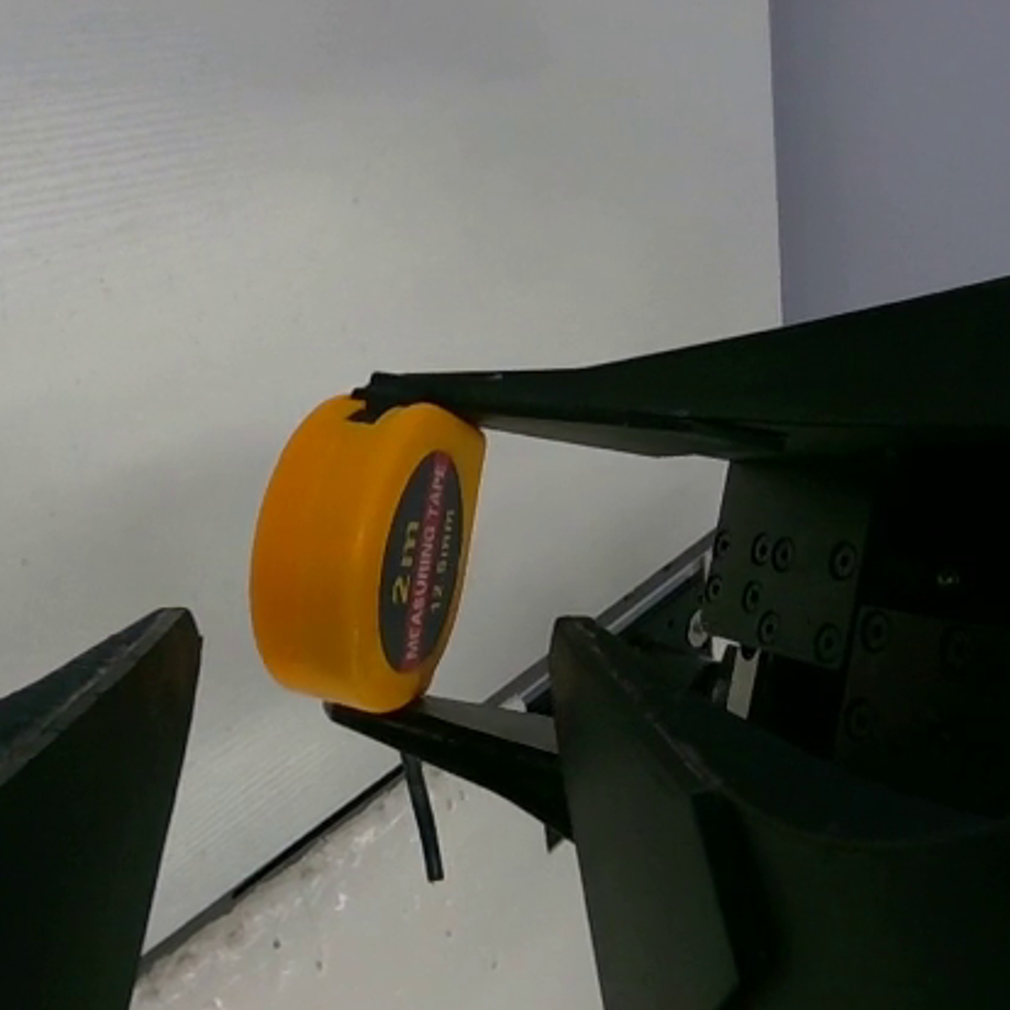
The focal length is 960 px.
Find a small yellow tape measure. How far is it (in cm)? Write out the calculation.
Position in the image: (367, 506)
Endpoints: (335, 700), (383, 414)
Size in the image = √((383 - 335)² + (700 - 414)²) = 290 px
Real size ≈ 4.9 cm
Distance from the camera = focal length · real size / size in the image = 960 · 4.9 / 290 = 16.2 cm
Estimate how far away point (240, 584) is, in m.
0.43
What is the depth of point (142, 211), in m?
0.36
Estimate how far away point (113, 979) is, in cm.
11.0
